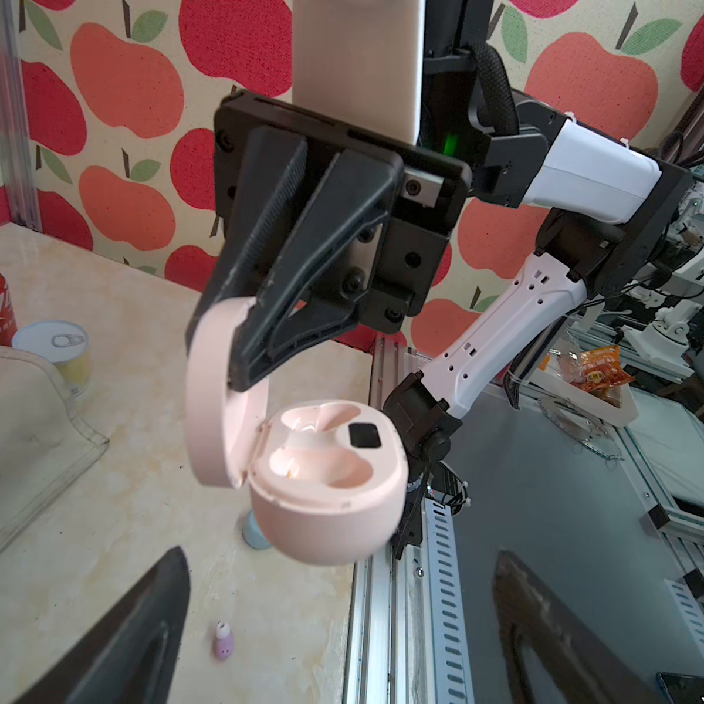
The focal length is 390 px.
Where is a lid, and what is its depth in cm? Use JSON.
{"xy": [219, 396], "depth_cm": 8.4}
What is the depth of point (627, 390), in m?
0.868
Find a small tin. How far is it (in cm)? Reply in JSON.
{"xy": [56, 350], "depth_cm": 46.0}
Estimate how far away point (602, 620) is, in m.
0.490
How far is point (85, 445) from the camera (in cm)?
44.7
